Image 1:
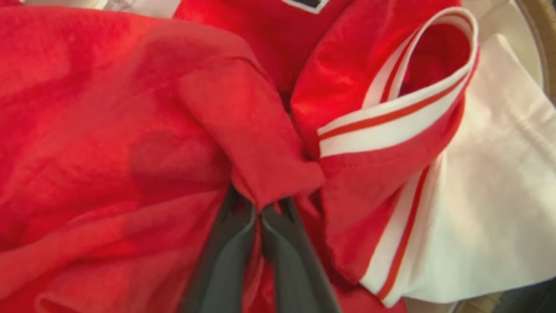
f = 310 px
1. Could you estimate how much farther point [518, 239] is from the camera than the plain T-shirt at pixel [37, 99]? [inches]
~1.5 in
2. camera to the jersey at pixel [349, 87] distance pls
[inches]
~5.5 in
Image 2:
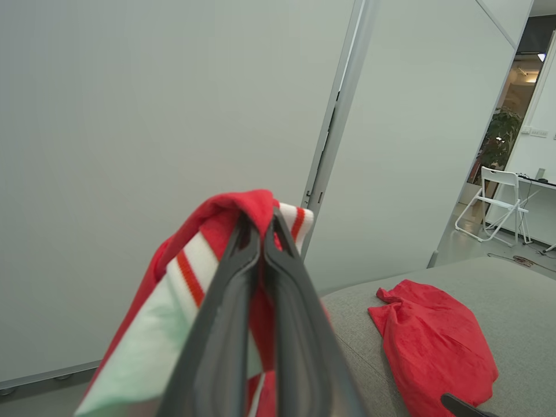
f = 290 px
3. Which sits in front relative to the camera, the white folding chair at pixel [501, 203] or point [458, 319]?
point [458, 319]
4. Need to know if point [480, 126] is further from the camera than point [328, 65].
yes
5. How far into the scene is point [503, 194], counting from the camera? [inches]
~134.8 in
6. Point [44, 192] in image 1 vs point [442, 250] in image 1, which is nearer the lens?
point [44, 192] in image 1
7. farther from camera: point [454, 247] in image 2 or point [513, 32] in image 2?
point [454, 247] in image 2
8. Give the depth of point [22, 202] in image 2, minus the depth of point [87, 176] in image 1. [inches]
12.4 in
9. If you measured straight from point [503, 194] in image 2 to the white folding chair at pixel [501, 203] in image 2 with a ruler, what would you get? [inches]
~16.9 in
